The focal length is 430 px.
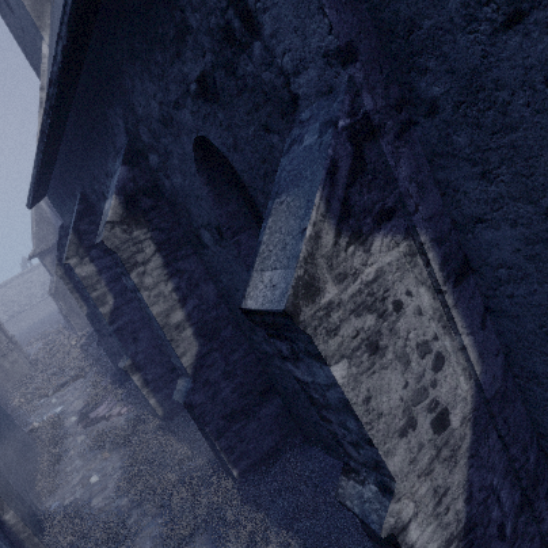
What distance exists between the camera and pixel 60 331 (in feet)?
132

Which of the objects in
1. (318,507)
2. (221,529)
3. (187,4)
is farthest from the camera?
(221,529)

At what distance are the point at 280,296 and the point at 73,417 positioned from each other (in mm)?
15721

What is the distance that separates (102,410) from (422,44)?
1500 centimetres

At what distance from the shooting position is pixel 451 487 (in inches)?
138

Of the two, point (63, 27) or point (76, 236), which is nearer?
point (63, 27)

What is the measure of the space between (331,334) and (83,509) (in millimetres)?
8935

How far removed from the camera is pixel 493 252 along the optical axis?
3.40m

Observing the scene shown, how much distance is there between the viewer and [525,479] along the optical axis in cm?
394

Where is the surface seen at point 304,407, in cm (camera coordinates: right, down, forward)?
(49, 222, 698)

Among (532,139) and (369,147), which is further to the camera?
(369,147)

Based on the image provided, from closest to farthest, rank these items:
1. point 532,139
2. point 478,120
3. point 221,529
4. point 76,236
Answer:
point 532,139
point 478,120
point 221,529
point 76,236

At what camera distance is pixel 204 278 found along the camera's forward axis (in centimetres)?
706

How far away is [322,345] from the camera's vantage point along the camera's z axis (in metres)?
2.93

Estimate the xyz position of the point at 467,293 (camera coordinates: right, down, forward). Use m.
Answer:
(1.57, 0.18, 3.61)

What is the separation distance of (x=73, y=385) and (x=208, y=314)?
16.8m

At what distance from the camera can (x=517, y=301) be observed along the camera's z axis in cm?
346

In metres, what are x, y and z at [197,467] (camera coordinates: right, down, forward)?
(-1.66, 4.18, 8.96)

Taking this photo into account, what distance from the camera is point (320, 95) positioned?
133 inches

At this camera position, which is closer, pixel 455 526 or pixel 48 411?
pixel 455 526

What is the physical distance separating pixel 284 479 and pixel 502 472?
369cm

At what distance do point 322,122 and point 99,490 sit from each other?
1024 cm

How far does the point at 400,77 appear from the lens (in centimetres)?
324
